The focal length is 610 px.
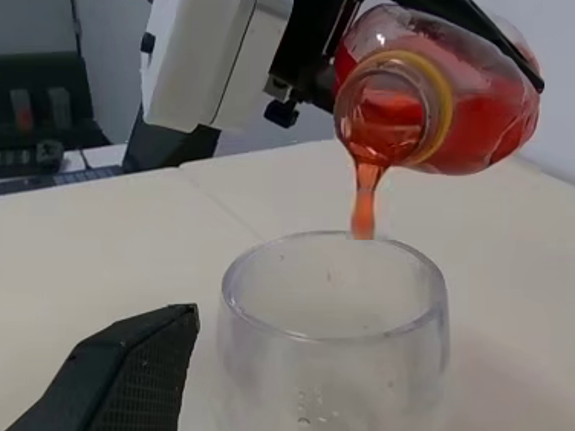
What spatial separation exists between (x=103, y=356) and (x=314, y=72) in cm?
15.7

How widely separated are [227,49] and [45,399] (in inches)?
4.27

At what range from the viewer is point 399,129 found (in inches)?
7.05

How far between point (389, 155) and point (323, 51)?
1.89 inches

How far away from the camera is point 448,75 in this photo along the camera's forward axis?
0.598 feet

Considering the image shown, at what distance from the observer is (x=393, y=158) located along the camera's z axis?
18.3 centimetres

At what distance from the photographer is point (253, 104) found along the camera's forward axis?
6.84 inches

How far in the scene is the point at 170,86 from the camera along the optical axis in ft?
0.533

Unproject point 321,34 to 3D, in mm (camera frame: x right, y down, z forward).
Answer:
(12, -59, 203)

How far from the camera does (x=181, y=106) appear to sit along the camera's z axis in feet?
0.549

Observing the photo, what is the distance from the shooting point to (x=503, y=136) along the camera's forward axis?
0.195 m

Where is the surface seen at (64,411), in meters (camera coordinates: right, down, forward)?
(-0.024, 0.021, 0.066)

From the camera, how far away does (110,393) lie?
0.223 ft

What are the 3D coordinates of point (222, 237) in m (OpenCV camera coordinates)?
(-0.060, 0.022, 0.573)

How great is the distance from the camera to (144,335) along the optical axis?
0.266ft

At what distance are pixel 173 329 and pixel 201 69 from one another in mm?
88
